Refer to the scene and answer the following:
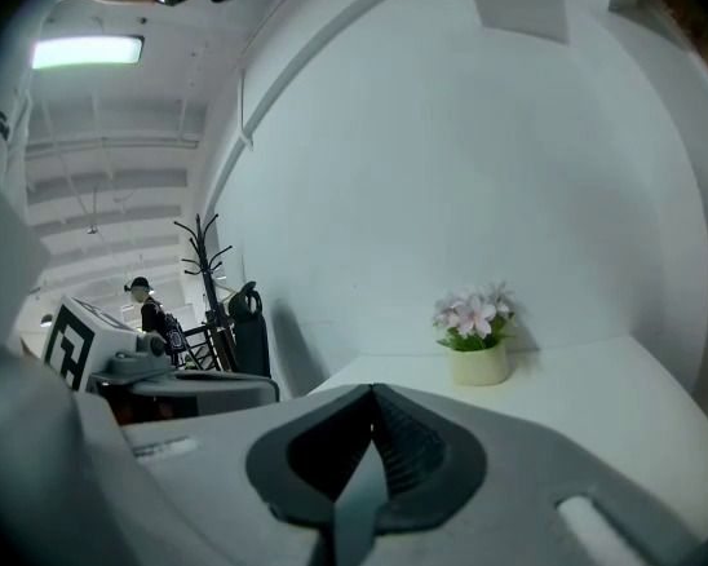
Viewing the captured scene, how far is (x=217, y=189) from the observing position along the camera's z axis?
1.60 metres

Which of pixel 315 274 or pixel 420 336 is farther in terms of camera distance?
pixel 315 274

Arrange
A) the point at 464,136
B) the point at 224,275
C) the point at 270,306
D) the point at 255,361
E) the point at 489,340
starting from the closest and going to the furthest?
the point at 489,340 → the point at 464,136 → the point at 255,361 → the point at 270,306 → the point at 224,275

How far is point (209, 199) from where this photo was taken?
68.36 inches

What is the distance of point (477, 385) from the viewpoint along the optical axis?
32.5 centimetres

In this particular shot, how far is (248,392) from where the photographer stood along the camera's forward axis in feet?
0.41

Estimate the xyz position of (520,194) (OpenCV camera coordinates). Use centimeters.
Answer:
(36.5, -20.1, 32.6)

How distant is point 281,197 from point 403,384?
985 mm

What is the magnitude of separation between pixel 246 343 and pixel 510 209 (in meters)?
1.16

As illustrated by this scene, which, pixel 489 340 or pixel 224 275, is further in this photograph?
pixel 224 275

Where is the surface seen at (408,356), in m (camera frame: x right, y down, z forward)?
(0.173, 0.235, 0.585)

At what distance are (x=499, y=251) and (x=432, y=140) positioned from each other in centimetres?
34.2

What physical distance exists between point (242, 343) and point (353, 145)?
106.3 centimetres

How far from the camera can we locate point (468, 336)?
0.34m

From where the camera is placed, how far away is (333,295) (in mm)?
775

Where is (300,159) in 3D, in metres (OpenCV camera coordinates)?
(-0.250, -0.558, 0.795)

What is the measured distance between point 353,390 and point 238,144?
5.703ft

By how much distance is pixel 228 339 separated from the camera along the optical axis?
3.877ft

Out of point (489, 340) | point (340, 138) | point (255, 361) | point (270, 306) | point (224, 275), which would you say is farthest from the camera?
point (224, 275)

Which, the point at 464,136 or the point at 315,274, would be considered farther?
the point at 315,274

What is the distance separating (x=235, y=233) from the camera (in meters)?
1.47

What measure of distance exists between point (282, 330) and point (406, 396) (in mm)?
1176

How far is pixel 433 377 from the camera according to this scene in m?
0.42
